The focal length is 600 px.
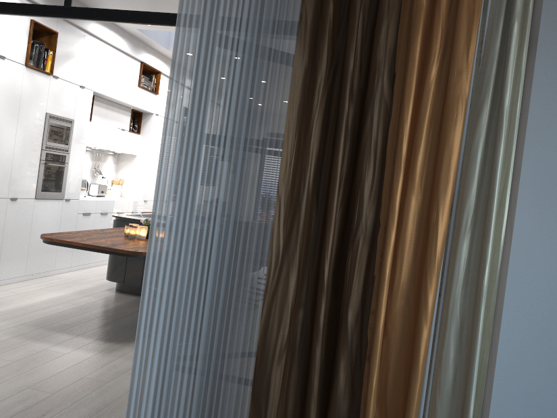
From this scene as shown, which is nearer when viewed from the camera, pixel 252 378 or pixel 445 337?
pixel 445 337

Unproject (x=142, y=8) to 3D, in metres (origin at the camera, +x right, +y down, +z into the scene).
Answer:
(-0.63, -0.92, 2.70)

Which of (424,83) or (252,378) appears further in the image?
(252,378)

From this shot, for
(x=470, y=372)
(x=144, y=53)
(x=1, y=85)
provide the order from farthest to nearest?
(x=144, y=53) > (x=1, y=85) > (x=470, y=372)

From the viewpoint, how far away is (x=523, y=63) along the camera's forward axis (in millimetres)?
2122

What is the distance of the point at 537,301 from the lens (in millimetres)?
2176

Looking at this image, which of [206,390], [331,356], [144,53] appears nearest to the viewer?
[331,356]

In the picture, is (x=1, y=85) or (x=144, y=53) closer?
(x=1, y=85)

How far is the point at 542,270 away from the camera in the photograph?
7.13 feet

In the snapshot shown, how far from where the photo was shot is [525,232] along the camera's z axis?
7.16ft

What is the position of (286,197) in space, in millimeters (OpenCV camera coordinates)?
(29, -42, 2165)

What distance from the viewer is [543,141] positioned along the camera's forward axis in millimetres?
2168

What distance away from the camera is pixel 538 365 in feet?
7.15

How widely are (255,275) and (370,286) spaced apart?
17.7 inches

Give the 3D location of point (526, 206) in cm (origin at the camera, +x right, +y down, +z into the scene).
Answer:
(90, -1, 218)

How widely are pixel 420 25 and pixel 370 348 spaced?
3.84 ft

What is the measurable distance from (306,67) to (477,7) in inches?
25.2

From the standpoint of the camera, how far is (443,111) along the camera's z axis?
2151 millimetres

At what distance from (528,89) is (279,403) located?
4.83 feet

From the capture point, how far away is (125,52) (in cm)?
841

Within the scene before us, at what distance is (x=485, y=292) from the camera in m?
2.08

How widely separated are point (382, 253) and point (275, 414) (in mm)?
690

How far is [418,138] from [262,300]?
2.77ft
